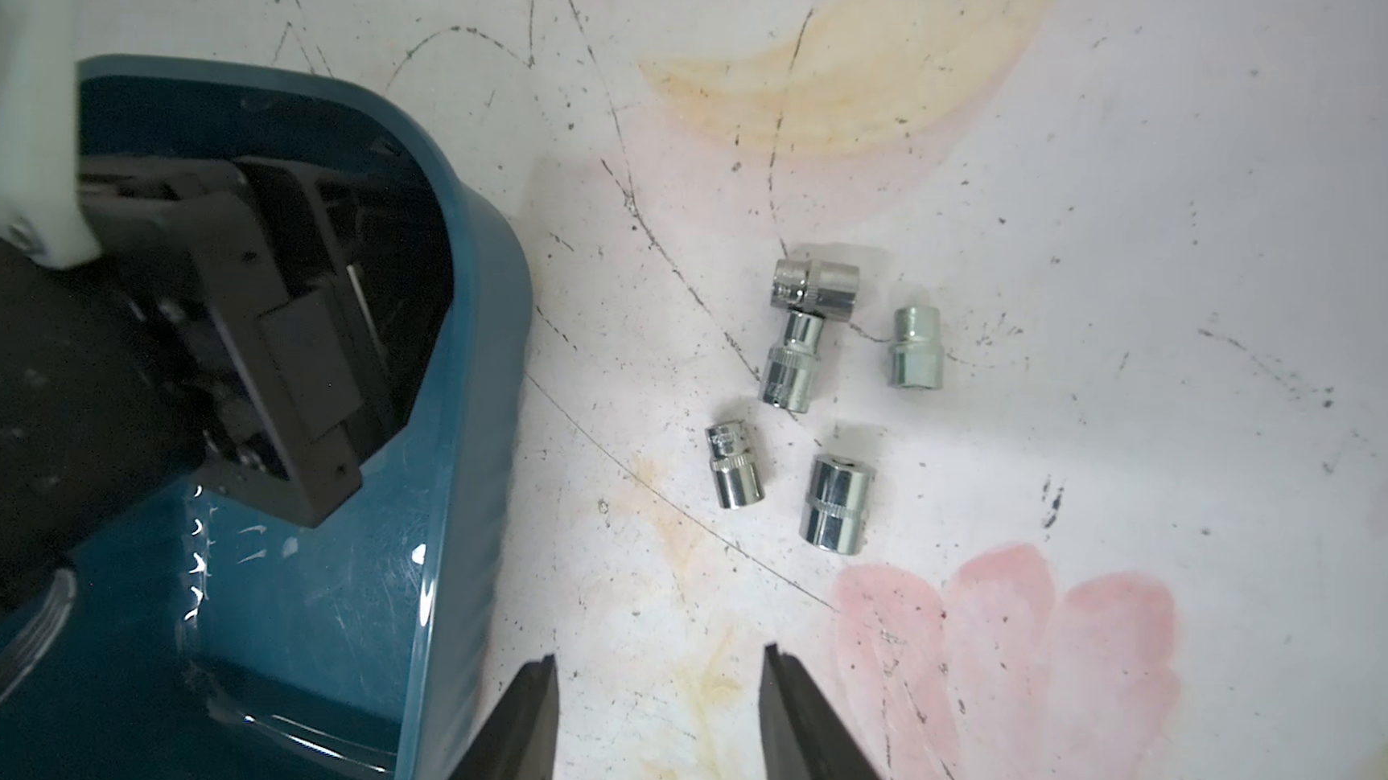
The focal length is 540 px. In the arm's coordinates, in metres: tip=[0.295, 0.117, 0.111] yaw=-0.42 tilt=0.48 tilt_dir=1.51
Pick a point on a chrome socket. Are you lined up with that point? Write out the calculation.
Chrome socket: at (733, 463)
Where the gripper would land: (706, 530)
Offset right in the picture ≈ 0.010 m
Offset up in the picture ≈ 0.025 m
Picture right, in the arm's axes = (cos(yaw), sin(yaw)) = (cos(-0.42), sin(-0.42)) = (0.913, -0.408)
Picture up, in the arm's axes = (-sin(yaw), cos(yaw)) = (0.408, 0.913)
Move = offset right · picture right + offset up · picture up = 0.010 · (0.913, -0.408) + 0.025 · (0.408, 0.913) = (0.019, 0.019) m
Target = tip + move = (0.295, 0.117) + (0.019, 0.019) = (0.314, 0.136) m
Distance to move = √(0.019² + 0.019²) = 0.027 m
Lined up (within 0.02 m)? 0.027 ≥ 0.02, so no
